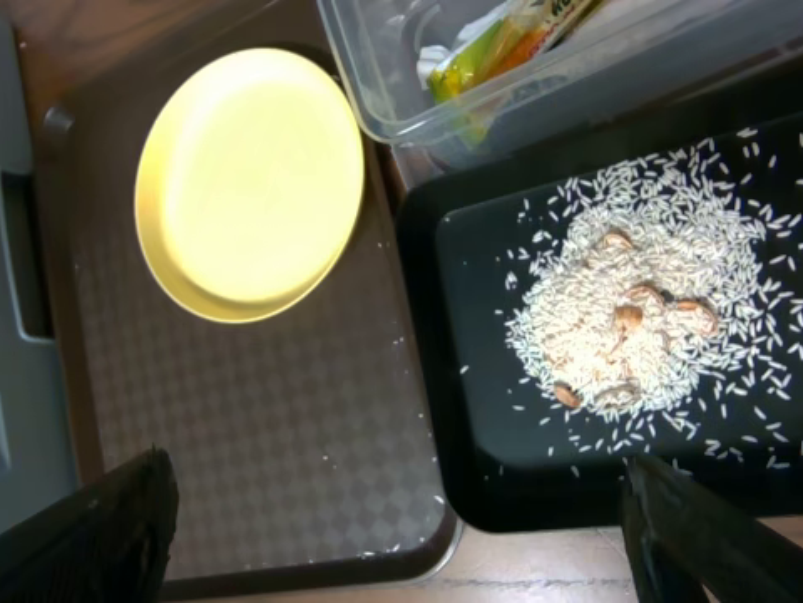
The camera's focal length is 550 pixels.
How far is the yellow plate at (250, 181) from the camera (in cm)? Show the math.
Actual size ≈ 18.6 cm
Edge pixels: (205, 319), (294, 52)
Size in the image = √((294 - 205)² + (319 - 52)²) = 281 px
Depth = focal length · actual size / size in the image = 550 · 18.6 / 281 = 36.4 cm
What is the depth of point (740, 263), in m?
0.267
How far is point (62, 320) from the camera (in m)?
0.436
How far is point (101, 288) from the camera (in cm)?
43.3
